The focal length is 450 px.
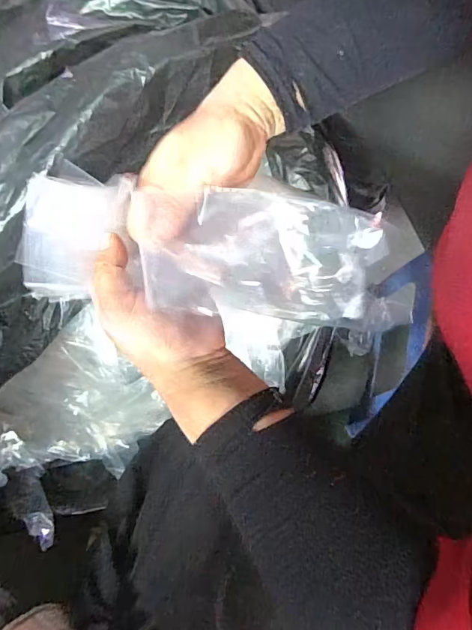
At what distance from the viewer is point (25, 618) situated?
1.326 ft

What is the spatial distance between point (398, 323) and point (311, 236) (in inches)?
7.95

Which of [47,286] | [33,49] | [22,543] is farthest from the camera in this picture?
[22,543]

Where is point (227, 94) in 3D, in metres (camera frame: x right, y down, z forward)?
(-0.006, -0.144, 0.293)

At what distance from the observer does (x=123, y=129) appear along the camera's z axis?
1.792 ft

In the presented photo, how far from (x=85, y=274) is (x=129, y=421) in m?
0.474

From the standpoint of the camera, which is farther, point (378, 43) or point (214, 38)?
point (214, 38)

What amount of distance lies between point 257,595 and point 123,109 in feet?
1.687

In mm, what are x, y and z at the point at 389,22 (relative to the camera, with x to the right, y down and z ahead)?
(102, -194, 297)

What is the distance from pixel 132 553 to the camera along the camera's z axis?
1.494ft

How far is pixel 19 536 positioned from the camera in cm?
68.1

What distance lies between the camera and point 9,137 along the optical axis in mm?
526

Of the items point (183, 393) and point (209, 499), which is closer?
point (183, 393)

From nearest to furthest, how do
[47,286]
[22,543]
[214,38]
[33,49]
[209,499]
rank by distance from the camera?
[47,286], [209,499], [214,38], [33,49], [22,543]

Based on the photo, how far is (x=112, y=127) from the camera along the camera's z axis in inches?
21.08

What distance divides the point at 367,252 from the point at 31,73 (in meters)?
0.549

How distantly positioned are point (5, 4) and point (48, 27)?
123 mm

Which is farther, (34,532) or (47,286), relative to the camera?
(34,532)

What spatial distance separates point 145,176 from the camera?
11.86 inches

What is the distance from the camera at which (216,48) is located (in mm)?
513

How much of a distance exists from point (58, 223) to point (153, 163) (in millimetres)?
72

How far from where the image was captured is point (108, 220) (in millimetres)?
306

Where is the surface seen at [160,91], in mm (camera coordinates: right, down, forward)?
(-90, -265, 533)
